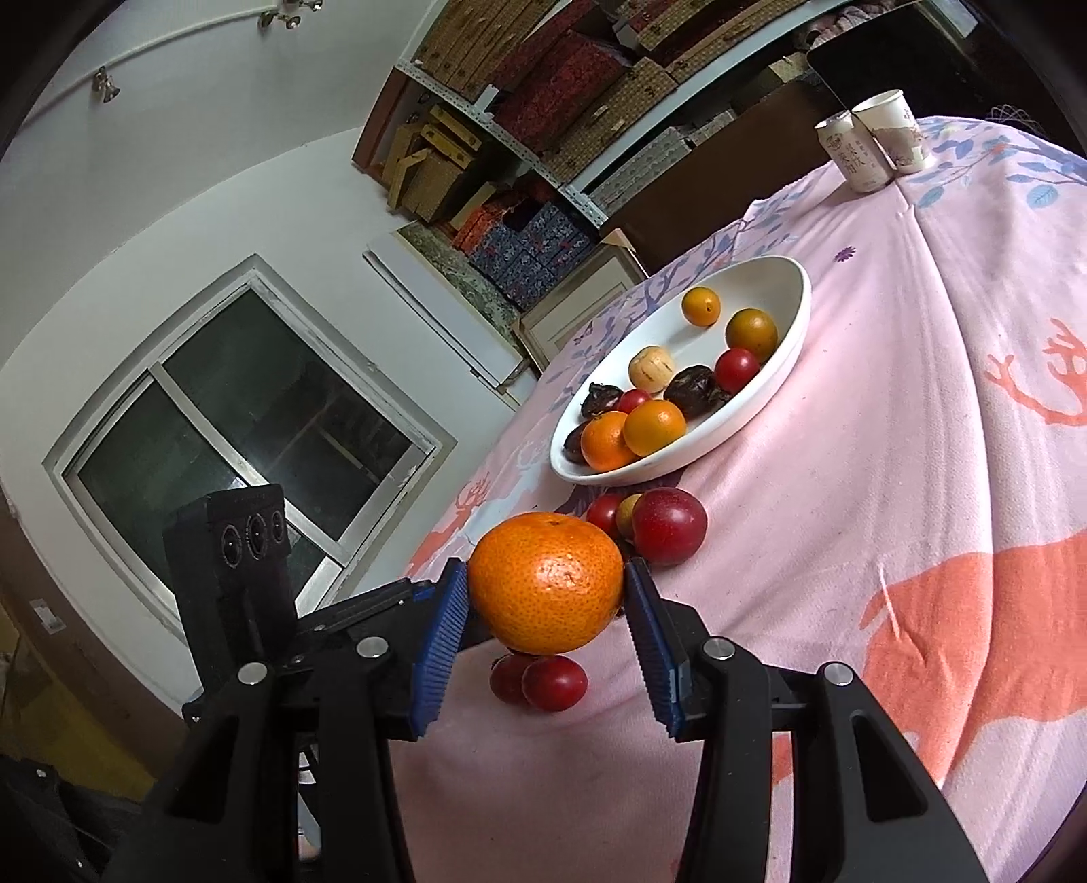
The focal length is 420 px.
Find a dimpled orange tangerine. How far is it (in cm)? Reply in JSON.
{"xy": [545, 574], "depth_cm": 11.1}
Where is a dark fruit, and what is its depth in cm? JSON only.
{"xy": [552, 685], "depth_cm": 17.5}
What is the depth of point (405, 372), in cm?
150.0
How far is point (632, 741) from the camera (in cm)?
13.8
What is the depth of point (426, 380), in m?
1.543
